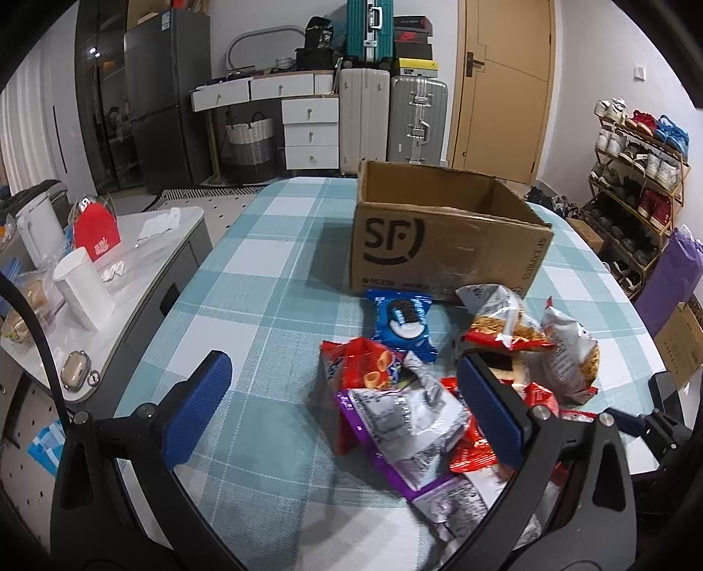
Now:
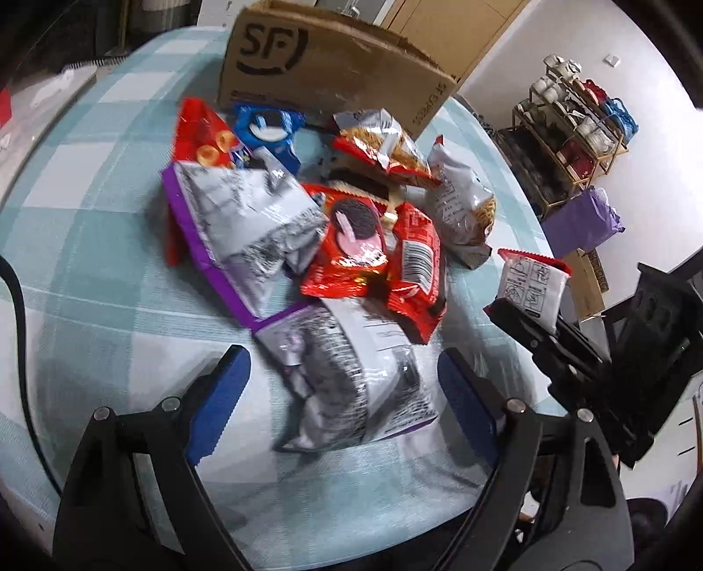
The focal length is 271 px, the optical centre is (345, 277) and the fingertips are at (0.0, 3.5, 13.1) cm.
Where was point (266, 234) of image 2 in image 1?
[430, 444]
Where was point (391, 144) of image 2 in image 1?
[511, 323]
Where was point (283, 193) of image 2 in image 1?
[440, 409]
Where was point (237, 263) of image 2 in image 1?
[406, 463]
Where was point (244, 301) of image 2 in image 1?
[408, 483]
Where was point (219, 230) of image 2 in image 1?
[393, 444]
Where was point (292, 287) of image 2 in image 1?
[440, 462]
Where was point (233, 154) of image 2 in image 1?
[390, 369]
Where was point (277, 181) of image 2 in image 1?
[433, 397]
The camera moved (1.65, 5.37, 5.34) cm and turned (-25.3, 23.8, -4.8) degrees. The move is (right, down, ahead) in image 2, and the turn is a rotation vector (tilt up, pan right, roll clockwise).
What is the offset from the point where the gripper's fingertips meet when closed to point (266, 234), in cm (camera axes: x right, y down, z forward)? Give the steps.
In image 1: (430, 444)
Lens distortion: too large to triangulate
Estimated depth ≈ 12.1 cm
Right of the camera ≈ -3.7 cm
Down from the camera ≈ -2.0 cm
From the fingertips = (right, down, depth) − fingertips = (-3.7, -2.0, 12.1) − (0.0, 3.5, 13.1) = (-3.7, -5.5, -1.0) cm
Is that point where the fingertips would close? no
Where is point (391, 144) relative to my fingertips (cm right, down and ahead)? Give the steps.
In image 1: (511, 323)
Lens distortion: too large to triangulate
Estimated depth ≈ 19.9 cm
Right of the camera ≈ 3.8 cm
Down from the camera ≈ -10.8 cm
From the fingertips = (right, down, depth) − fingertips = (3.8, -10.8, 19.9) − (0.0, 3.5, 13.1) = (3.8, -14.3, 6.8) cm
Is that point where the fingertips would close? no
